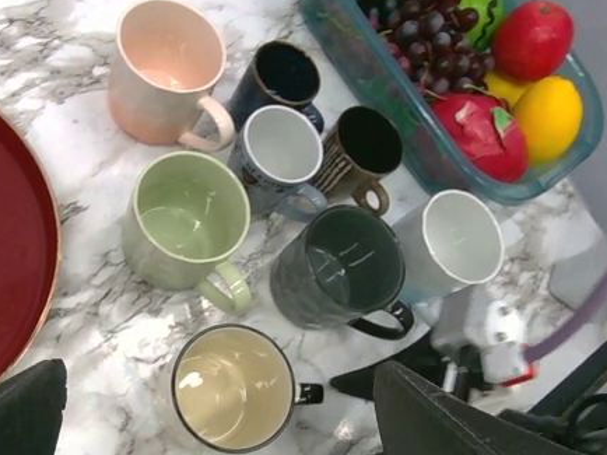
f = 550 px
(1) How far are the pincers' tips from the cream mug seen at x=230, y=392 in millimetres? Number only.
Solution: 310
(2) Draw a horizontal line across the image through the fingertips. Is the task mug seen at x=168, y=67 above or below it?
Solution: above
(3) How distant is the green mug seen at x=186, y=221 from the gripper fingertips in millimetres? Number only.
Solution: 351
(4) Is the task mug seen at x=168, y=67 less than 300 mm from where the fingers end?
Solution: no
